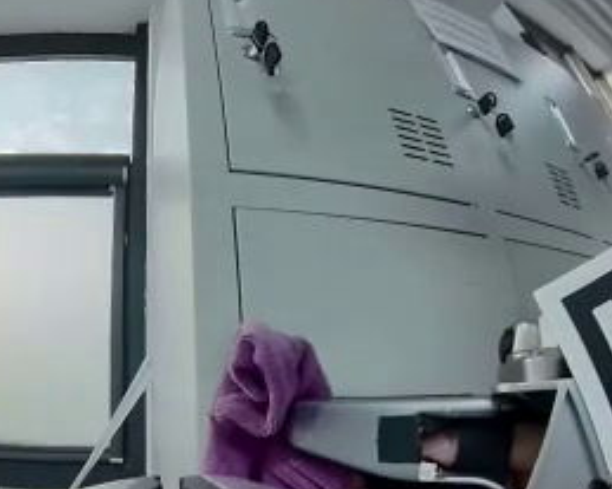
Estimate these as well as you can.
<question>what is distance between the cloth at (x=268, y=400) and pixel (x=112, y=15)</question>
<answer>60.7 in</answer>
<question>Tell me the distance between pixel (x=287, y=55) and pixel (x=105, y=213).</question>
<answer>30.2 in</answer>
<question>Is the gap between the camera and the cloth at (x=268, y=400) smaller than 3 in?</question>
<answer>no</answer>
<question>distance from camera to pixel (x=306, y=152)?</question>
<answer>11.9 in</answer>
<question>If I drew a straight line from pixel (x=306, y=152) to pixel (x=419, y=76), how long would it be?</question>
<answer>9.2 in</answer>
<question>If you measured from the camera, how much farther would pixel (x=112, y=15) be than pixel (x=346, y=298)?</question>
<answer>34.9 in</answer>
